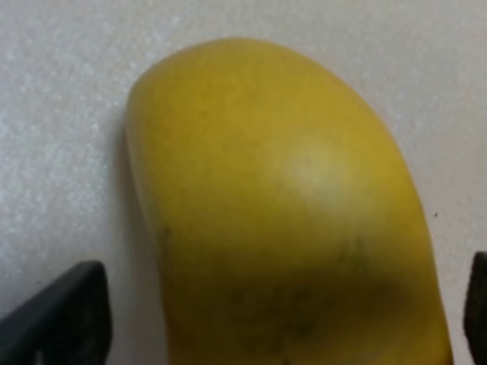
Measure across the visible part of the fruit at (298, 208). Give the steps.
Physical size ≈ 4.9 cm
Opposite edges: (152, 238), (413, 186)
Size in the image = √((413 − 152)² + (238 − 186)²) = 266 px
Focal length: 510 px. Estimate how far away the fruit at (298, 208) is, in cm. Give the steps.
Distance = focal length × physical size ÷ size in the image = 510 × 4.9 ÷ 266 = 9.4 cm
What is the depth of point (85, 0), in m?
0.129
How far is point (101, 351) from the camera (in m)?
0.112
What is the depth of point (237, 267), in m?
0.087
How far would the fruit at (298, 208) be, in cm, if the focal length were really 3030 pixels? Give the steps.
Distance = focal length × physical size ÷ size in the image = 3030 × 4.9 ÷ 266 = 55.8 cm
